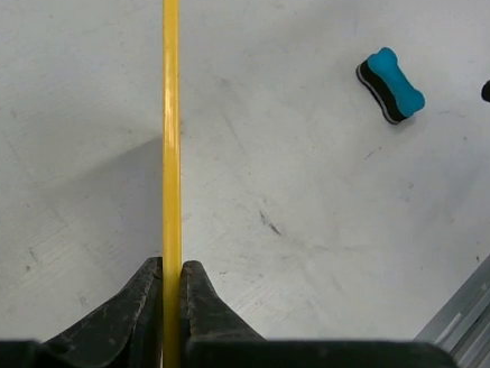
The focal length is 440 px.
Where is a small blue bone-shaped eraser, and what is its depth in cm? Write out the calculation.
Position in the image: (381, 75)
Edges: (370, 55), (410, 116)
Span in the image = √((410 − 370)² + (116 − 55)²) = 73 px
True span ≈ 7.1 cm
Distance from the camera = focal length × true span / span in the image = 440 × 7.1 / 73 = 42.8 cm
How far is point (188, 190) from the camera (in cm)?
36.2
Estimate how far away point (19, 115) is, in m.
0.334
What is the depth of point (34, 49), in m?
0.349
